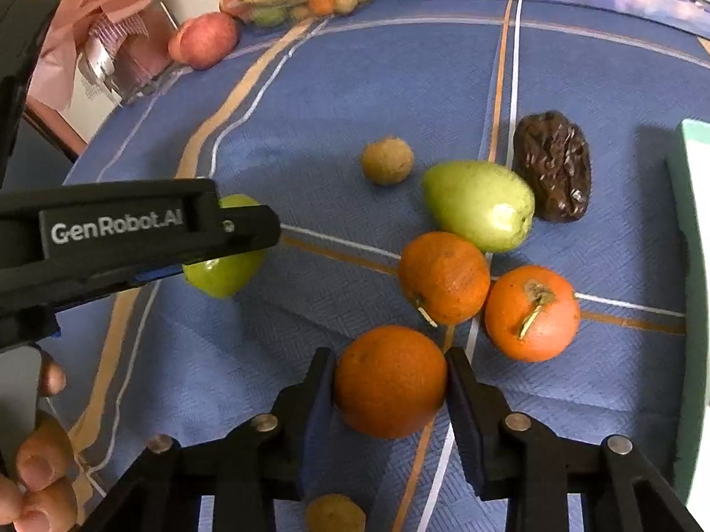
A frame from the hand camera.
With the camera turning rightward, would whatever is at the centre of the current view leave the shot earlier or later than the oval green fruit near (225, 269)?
later
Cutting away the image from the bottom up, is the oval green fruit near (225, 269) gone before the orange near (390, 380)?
no
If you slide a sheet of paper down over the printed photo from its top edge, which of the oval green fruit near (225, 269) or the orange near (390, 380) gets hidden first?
the oval green fruit
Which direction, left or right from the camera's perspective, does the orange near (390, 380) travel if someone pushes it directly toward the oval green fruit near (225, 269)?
left
